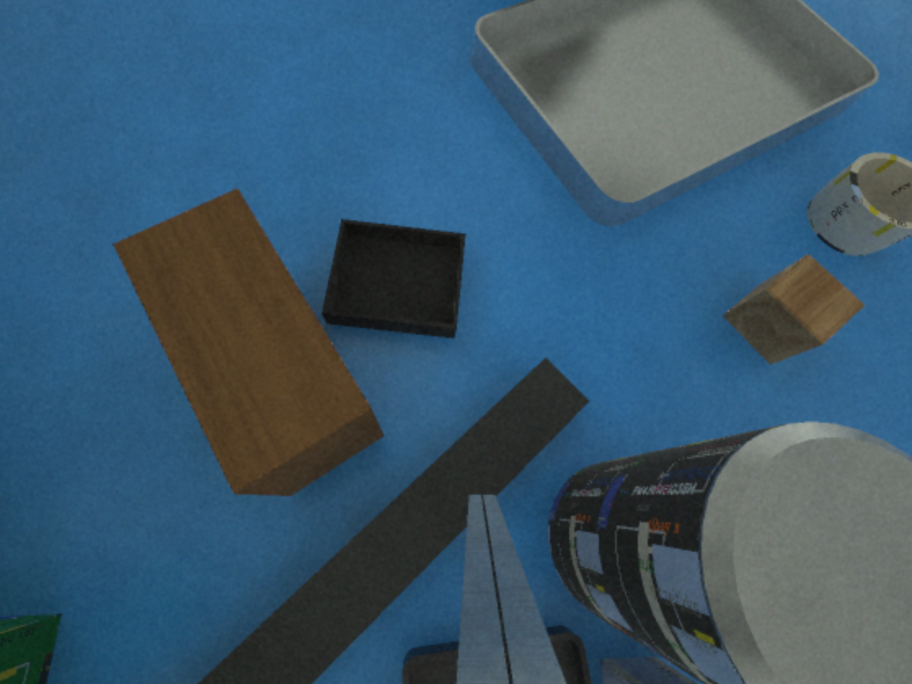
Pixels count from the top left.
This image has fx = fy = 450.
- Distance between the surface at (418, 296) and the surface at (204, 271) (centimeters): 10.4 centimetres
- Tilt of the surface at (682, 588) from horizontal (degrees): 90°
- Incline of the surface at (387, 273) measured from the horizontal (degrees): 0°
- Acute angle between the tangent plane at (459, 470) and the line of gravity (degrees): 90°
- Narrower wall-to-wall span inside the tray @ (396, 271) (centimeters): 5.0 centimetres
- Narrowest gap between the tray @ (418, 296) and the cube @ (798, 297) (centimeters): 14.4 centimetres
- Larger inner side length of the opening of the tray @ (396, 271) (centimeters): 6.2 centimetres
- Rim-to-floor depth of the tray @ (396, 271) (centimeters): 1.2 centimetres
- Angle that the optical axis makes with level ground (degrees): 70°
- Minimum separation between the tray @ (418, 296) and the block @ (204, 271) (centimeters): 0.4 centimetres
